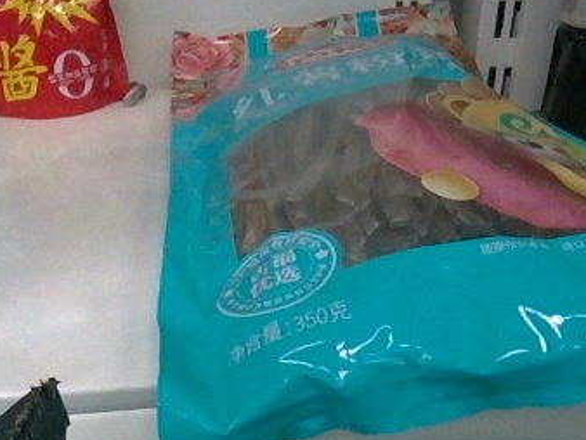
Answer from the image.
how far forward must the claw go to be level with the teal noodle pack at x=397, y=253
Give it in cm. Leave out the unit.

11.5

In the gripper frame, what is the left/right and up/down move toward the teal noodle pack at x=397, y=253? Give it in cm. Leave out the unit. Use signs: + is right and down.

2.9, 4.0

